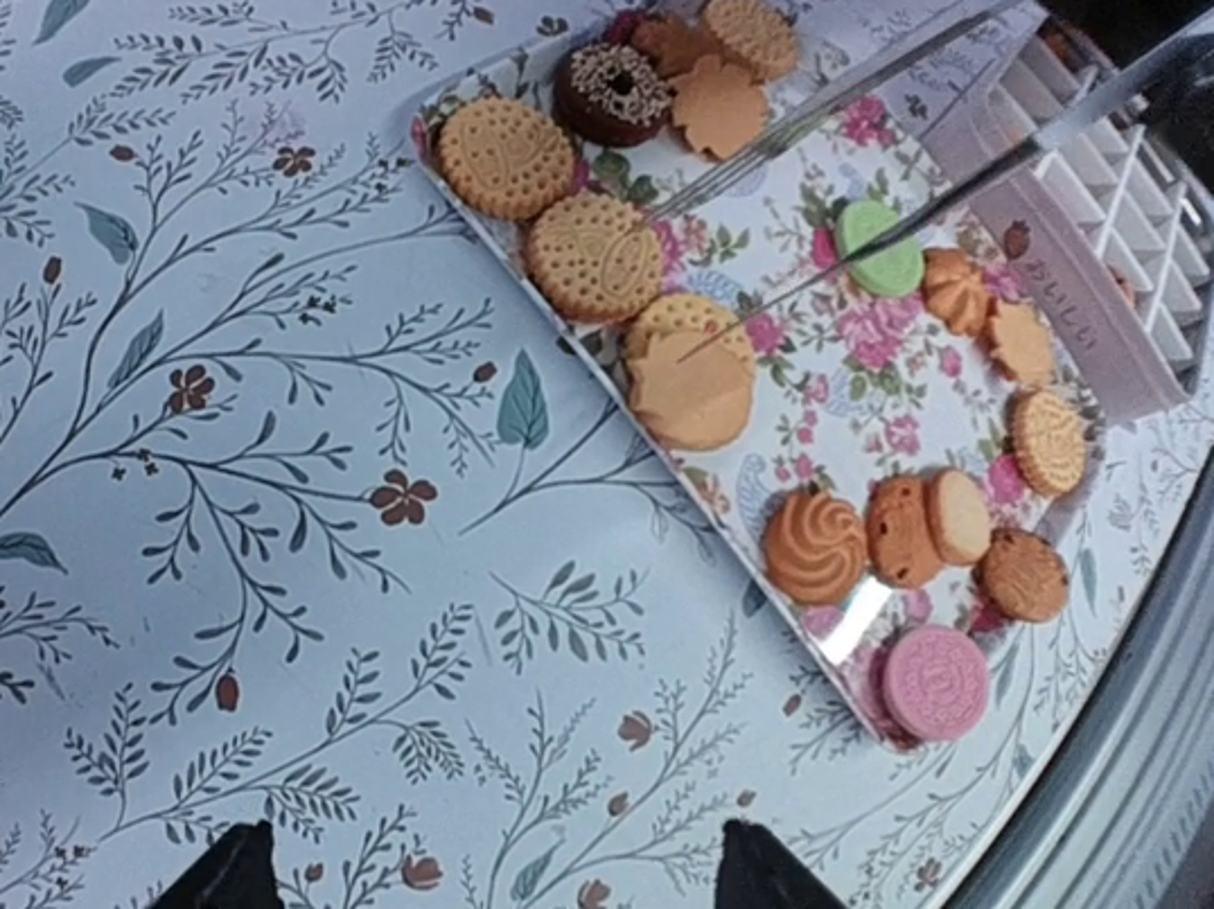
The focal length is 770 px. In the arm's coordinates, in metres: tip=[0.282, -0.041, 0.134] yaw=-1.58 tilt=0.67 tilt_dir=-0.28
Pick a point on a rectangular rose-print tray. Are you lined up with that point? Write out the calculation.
Rectangular rose-print tray: pixel (869, 395)
Where the gripper would land, going straight down: (406, 733)
Offset right in the image ~ 0.176 m
Offset up in the image ~ 0.117 m
Image right, in the arm's axes = (cos(yaw), sin(yaw)) = (cos(-1.58), sin(-1.58)) = (-0.009, -1.000)
Image up, in the arm's axes = (-sin(yaw), cos(yaw)) = (1.000, -0.009)
Move = offset right * image right + offset up * image up = 0.176 * (-0.009, -1.000) + 0.117 * (1.000, -0.009) = (0.115, -0.177) m
New position = tip + move = (0.282, -0.041) + (0.115, -0.177) = (0.397, -0.218) m
Length of the move = sqrt(0.115**2 + (-0.177)**2) = 0.211 m
Lined up (within 0.02 m)? 0.211 >= 0.02, so no
